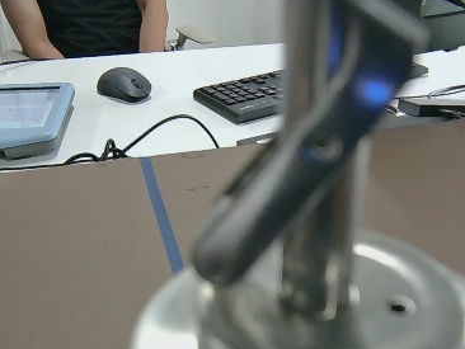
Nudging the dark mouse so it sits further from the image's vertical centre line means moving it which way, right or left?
left
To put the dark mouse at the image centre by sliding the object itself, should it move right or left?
right
